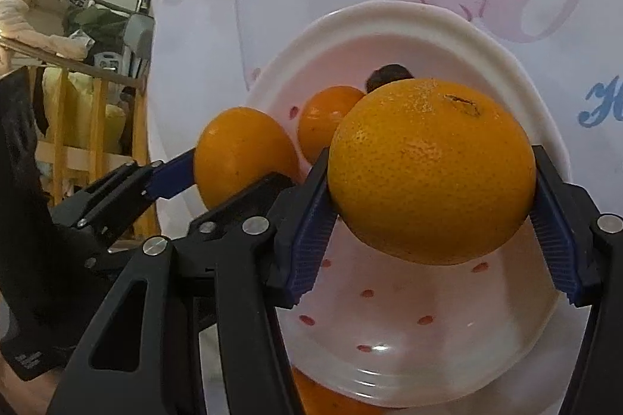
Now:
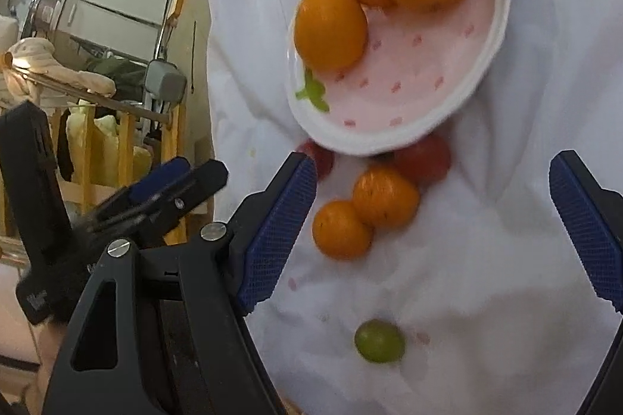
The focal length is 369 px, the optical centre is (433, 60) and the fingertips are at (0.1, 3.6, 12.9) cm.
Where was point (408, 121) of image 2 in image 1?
[381, 367]
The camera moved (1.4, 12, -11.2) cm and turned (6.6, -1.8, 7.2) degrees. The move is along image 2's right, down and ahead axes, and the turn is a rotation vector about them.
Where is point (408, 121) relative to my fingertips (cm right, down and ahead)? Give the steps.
Same point in image 1: (381, 367)
Lens distortion: too large to triangulate
Depth by eye ≈ 22.5 cm
Right of the camera = (x - centre x) * depth / focal length = (408 - 433) * 22.5 / 369 = -1.5 cm
Down from the camera = (y - centre y) * depth / focal length = (121 - 60) * 22.5 / 369 = 3.7 cm
Offset = (right, down, depth) - fingertips = (-1.5, 3.7, 22.5) - (0.1, 3.6, 12.9) = (-1.6, 0.1, 9.6) cm
If I closed now, would that point be between the fingertips? no
